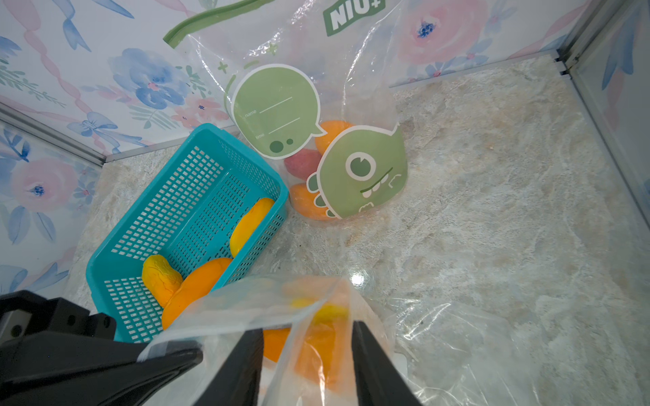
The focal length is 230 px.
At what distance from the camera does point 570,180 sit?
350 mm

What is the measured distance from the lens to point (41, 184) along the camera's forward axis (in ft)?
2.004

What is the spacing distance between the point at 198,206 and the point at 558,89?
736mm

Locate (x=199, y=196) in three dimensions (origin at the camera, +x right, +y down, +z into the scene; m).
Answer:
(-0.252, -0.014, 0.519)

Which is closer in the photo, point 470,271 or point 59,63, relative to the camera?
point 470,271

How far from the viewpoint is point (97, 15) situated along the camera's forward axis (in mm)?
381

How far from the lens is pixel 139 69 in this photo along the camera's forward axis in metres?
0.469

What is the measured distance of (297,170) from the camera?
33.7 cm

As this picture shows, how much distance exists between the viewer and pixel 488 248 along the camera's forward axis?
349mm

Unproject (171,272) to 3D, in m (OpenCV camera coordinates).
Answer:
(-0.276, 0.127, 0.450)

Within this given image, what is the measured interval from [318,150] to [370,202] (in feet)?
0.406

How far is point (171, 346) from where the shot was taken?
13.8 centimetres

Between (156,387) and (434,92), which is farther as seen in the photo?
(434,92)

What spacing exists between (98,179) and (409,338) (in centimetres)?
87.9

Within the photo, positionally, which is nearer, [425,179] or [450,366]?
[450,366]

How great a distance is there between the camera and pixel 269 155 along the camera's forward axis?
311 mm

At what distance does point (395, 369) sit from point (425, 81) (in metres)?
0.551
